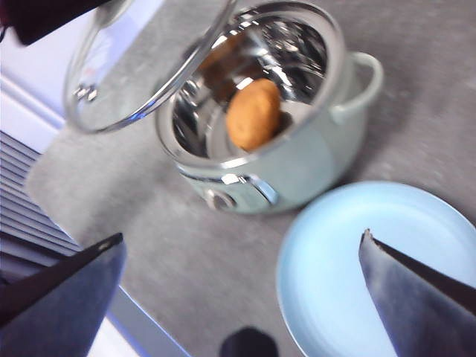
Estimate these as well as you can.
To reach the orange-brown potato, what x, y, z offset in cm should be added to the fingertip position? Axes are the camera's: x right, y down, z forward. [1.1, -10.2, 26.1]
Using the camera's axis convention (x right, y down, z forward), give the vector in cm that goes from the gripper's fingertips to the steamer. [5.4, -4.2, 20.2]
